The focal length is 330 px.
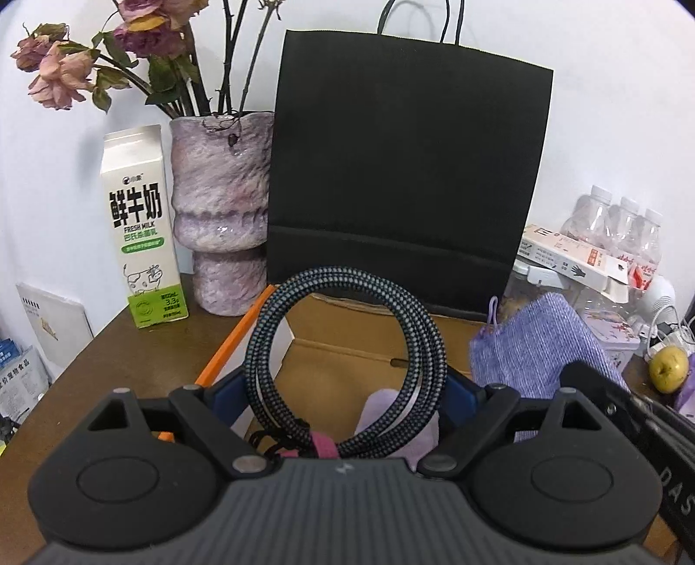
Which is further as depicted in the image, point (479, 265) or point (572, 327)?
point (479, 265)

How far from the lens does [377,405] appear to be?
0.235 metres

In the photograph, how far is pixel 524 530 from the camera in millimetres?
36

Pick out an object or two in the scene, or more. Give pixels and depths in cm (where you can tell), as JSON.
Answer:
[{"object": "pink strap", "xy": [324, 448]}, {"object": "yellow-green fruit", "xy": [669, 370]}, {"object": "coiled braided cable", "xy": [348, 361]}, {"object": "fresh milk carton", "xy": [141, 226], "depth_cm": 29.6}, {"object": "black paper bag", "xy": [404, 174], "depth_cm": 27.9}, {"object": "brown table", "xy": [108, 348], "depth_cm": 30.9}]

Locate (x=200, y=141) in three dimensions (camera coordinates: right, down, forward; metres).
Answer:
(-0.142, -0.144, 0.271)

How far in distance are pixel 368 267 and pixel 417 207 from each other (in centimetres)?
7.8

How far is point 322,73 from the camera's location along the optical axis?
0.804 ft

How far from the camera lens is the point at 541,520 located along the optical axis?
37 mm

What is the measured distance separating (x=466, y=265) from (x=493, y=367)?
0.473 feet

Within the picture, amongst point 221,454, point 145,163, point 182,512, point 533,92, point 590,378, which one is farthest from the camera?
point 145,163

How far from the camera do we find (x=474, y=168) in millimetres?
262

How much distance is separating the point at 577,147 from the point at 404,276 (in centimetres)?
30.7

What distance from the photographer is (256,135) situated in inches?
11.40

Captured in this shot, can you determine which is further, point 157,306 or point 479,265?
point 157,306

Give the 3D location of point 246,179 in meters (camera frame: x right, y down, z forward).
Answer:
(-0.101, -0.112, 0.307)

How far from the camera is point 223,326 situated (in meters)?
0.374

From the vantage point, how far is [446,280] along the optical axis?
32.0 centimetres
